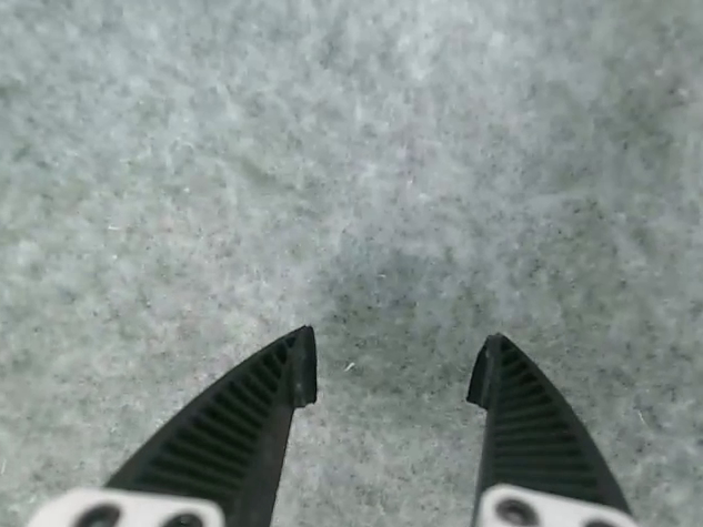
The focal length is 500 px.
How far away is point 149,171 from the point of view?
128 millimetres

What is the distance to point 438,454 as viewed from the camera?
14.6 cm

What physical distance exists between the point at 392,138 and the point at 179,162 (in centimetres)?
5.4

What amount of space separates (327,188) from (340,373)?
0.169 feet

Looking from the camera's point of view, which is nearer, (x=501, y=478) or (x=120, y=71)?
(x=501, y=478)

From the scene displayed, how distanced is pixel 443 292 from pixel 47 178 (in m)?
0.106

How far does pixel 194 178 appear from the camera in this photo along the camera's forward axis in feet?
0.422

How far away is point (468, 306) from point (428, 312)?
11mm

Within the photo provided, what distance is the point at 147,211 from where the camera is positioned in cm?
13.0

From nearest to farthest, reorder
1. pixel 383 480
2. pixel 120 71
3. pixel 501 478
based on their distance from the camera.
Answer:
1. pixel 501 478
2. pixel 120 71
3. pixel 383 480

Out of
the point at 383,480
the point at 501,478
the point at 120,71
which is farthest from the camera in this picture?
the point at 383,480

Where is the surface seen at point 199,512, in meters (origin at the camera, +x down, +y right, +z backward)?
(0.036, -0.022, -0.073)

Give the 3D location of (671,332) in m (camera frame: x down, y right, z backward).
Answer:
(0.020, 0.092, -0.143)

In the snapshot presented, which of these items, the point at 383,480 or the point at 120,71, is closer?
the point at 120,71

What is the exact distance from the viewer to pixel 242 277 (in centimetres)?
13.4

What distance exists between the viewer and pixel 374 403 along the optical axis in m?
0.142

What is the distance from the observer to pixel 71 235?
0.428 feet

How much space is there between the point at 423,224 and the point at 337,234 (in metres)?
0.023

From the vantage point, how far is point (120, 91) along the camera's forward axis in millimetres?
124

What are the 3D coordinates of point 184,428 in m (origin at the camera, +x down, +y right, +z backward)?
(0.030, -0.030, -0.091)

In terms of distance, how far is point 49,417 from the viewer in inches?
5.50
